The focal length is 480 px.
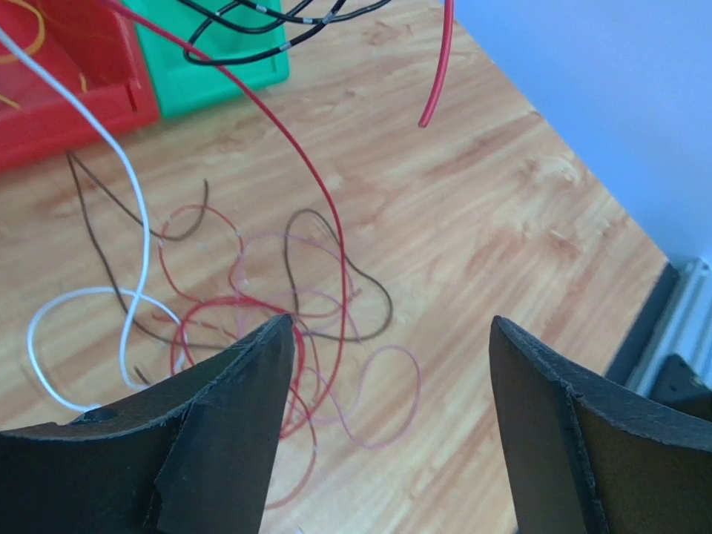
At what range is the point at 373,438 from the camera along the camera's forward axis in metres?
0.324

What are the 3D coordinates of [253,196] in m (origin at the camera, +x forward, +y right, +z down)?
(0.376, -0.078, -0.054)

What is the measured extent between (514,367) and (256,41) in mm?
372

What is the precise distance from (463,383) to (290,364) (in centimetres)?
25.8

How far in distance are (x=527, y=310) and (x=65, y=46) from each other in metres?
0.425

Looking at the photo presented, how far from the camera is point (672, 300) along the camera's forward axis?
0.572 meters

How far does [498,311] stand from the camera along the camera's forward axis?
0.425m

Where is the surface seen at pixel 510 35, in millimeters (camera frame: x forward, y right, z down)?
(657, 217, -324)

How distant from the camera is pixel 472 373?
1.253ft

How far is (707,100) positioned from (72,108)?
64.1cm

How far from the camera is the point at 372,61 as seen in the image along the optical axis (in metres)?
0.519

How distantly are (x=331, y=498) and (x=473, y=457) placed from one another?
0.374 feet

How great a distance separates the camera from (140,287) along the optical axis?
1.012 ft

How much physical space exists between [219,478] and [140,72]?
0.305m

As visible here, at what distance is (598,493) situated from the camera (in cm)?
6.8

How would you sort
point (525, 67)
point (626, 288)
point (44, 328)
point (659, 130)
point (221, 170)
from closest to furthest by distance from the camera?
1. point (44, 328)
2. point (221, 170)
3. point (626, 288)
4. point (659, 130)
5. point (525, 67)

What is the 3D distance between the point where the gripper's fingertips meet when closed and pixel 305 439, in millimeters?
185

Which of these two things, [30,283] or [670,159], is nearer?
[30,283]

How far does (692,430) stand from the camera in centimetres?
6.4

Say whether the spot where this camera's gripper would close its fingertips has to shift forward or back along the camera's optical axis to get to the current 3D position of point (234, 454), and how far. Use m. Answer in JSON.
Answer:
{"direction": "back", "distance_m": 0.052}

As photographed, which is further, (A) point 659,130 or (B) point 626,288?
(A) point 659,130

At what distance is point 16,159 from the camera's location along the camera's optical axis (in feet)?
0.943

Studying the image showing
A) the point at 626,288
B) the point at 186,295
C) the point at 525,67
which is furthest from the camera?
the point at 525,67

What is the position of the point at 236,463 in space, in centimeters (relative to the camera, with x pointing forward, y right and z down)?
(9.7, -2.4, 3.9)

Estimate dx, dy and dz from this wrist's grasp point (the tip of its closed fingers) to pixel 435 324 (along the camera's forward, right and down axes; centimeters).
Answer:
(24.1, 5.5, 2.7)

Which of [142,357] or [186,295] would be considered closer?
[142,357]

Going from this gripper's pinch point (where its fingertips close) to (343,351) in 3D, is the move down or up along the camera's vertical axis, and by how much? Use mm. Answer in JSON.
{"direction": "down", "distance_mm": 40}
